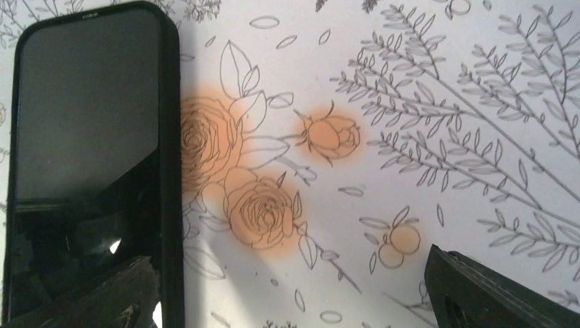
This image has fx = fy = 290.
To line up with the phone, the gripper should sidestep left.
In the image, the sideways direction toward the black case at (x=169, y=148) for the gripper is left.
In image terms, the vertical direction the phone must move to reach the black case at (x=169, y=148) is up.
